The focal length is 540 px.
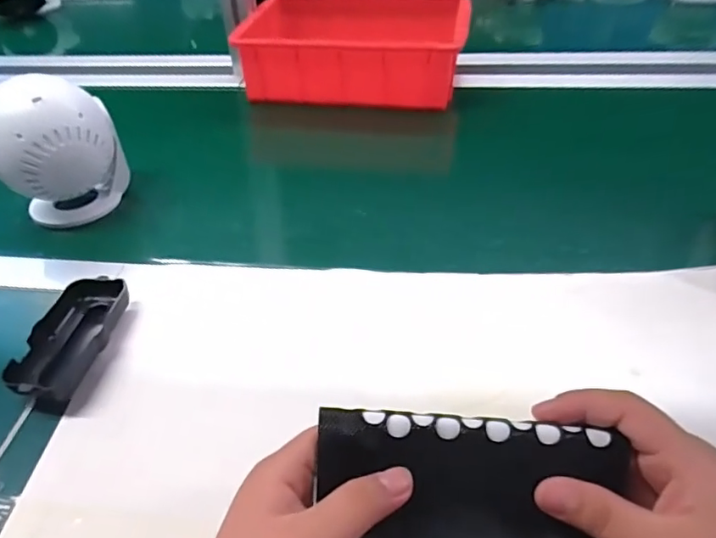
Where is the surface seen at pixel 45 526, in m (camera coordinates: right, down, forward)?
(-0.182, 0.150, 0.299)

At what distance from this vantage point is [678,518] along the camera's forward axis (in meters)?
0.21

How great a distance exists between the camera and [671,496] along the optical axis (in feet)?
0.73

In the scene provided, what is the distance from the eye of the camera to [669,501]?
22.1 cm

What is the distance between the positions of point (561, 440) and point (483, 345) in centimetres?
18.2

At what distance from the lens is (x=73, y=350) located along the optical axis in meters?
0.40

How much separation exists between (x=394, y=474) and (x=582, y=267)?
303 mm

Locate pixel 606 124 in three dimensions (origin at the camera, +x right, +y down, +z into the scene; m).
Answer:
(0.330, -0.192, 0.746)

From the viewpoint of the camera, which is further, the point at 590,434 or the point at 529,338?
the point at 529,338

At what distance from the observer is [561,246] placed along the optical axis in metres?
0.50

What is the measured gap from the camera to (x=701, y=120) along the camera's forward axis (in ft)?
2.21

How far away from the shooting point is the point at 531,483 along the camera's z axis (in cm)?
23.6

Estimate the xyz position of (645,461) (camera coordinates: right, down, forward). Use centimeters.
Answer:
(12.1, 8.1, 23.2)

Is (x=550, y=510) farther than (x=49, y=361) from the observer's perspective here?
No

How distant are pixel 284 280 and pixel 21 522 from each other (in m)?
0.25

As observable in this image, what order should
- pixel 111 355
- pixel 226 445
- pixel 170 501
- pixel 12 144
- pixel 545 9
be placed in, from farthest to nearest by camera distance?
pixel 545 9, pixel 12 144, pixel 111 355, pixel 226 445, pixel 170 501

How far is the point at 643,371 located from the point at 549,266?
4.88 inches

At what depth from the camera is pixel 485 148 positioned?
2.680ft

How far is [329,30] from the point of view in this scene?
0.82 meters

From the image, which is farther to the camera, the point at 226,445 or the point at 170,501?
the point at 226,445

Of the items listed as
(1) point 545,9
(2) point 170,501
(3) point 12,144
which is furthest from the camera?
(1) point 545,9

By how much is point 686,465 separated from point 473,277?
0.824ft

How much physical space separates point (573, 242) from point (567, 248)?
0.65 inches
